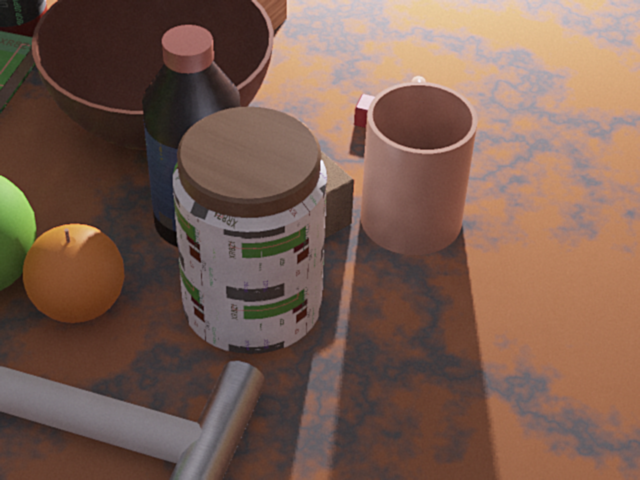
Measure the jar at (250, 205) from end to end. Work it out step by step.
Real size ≈ 15.0 cm
Endpoints: (250, 107), (250, 353)
Size in the image = 353 − 107 = 246 px
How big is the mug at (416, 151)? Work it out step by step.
Real size ≈ 11.3 cm
Endpoints: (401, 253), (427, 83)
Size in the image = √((427 − 401)² + (253 − 83)²) = 172 px
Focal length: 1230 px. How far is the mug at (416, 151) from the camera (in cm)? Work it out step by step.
Depth = focal length × real size / size in the image = 1230 × 11.3 / 172 = 80.8 cm
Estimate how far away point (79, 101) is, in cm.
81.5
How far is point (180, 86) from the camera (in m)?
0.74
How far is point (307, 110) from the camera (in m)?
0.92
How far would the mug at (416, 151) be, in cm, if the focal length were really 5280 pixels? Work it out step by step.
Depth = focal length × real size / size in the image = 5280 × 11.3 / 172 = 346.9 cm
